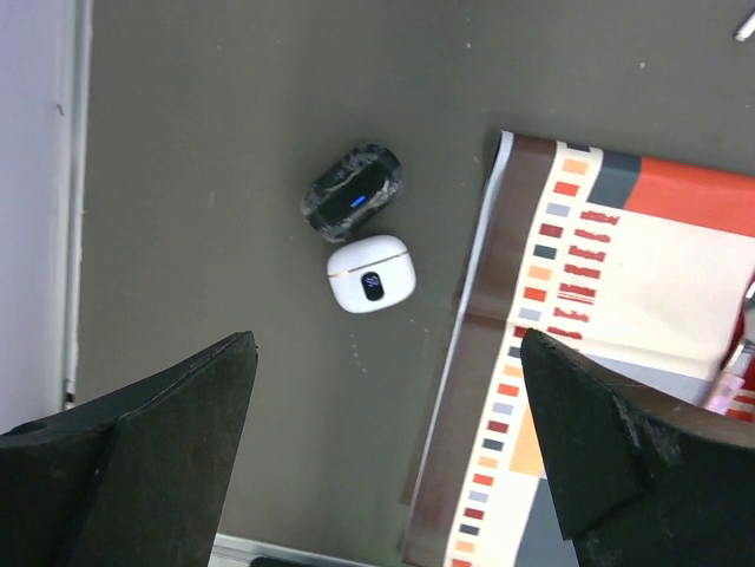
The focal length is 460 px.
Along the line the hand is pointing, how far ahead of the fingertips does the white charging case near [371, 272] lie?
About 108 mm
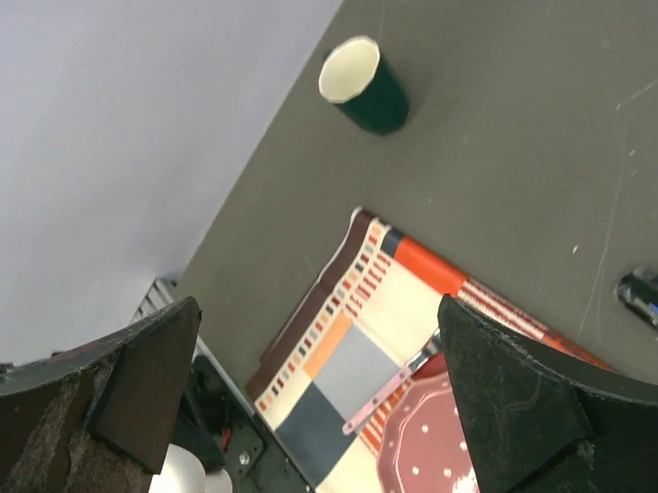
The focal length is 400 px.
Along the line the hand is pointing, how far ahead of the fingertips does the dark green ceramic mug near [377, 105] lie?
About 368 mm
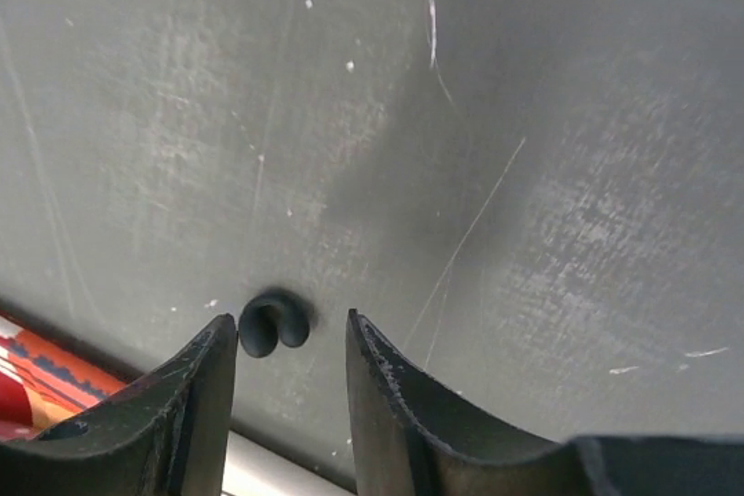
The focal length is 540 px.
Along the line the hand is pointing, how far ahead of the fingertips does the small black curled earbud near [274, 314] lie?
About 31 mm
